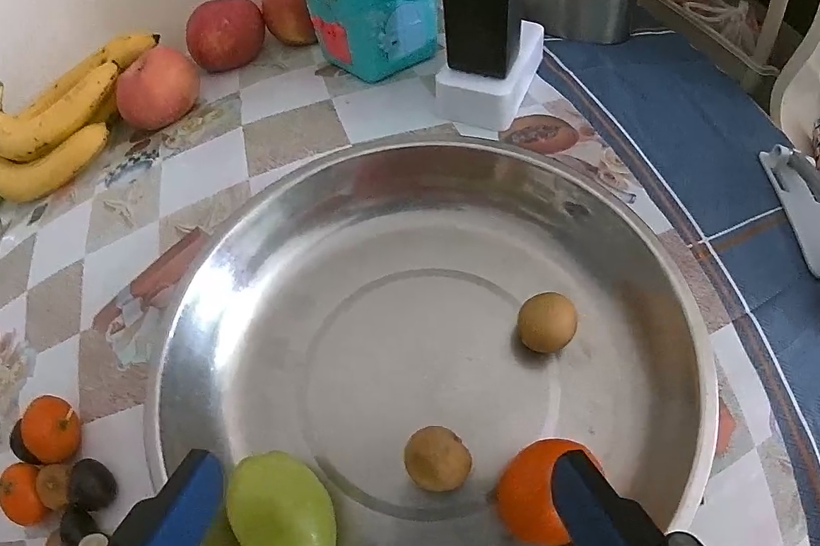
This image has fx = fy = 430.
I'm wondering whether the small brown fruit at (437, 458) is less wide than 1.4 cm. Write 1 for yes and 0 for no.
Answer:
0
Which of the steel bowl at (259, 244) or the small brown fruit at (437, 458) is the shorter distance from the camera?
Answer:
That's the small brown fruit.
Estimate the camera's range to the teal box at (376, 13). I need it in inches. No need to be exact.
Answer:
Close to 9 in.
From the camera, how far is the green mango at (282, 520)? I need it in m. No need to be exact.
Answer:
Depth: 0.14 m.
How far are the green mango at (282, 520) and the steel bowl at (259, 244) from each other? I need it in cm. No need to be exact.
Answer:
Looks like 13 cm.
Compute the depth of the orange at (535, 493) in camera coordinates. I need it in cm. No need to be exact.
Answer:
Roughly 13 cm from the viewpoint.
